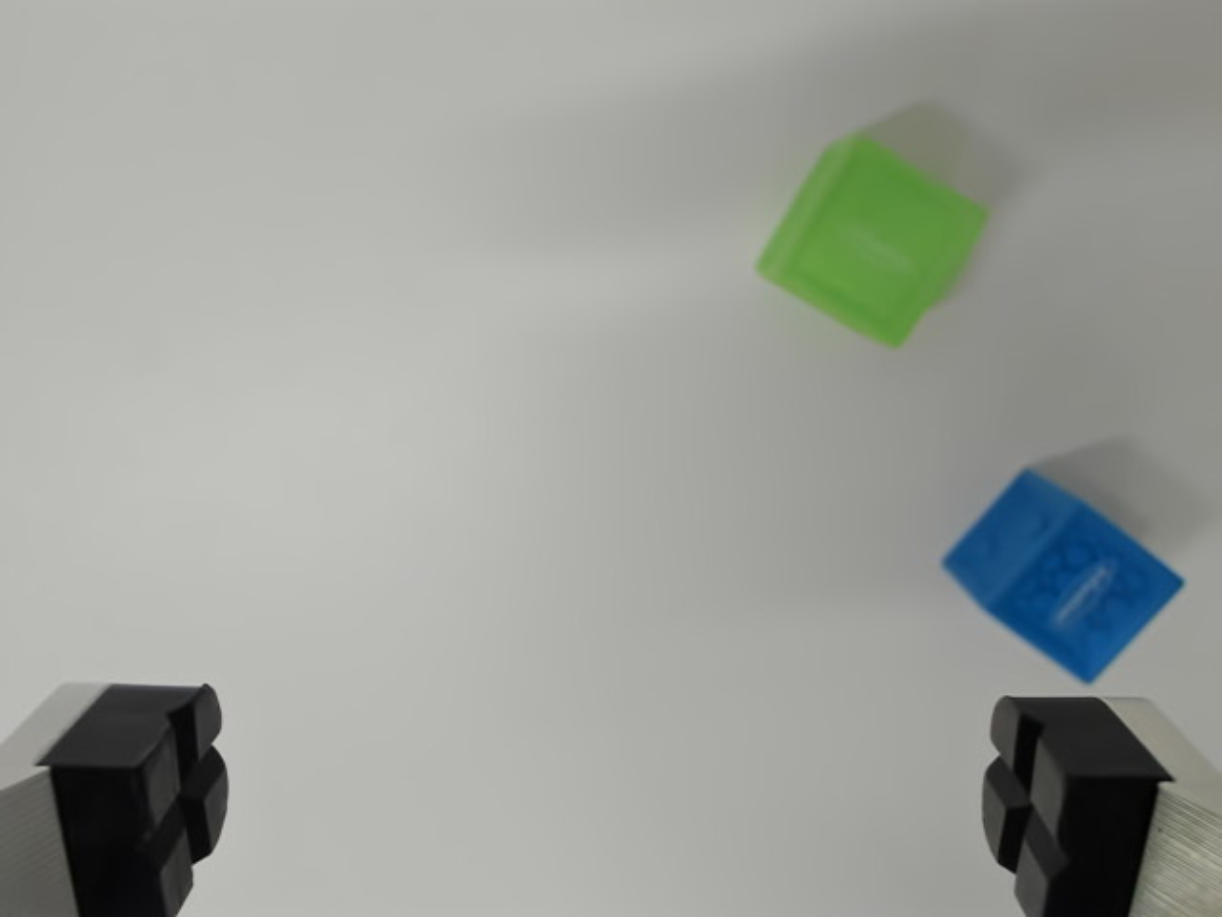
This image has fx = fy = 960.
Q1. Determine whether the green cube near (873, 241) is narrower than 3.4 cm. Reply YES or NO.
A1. NO

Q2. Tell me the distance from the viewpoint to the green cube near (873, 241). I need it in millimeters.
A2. around 341 mm

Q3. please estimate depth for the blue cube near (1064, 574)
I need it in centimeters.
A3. around 36.6 cm

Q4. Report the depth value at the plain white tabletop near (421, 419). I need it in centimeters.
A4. around 40.9 cm

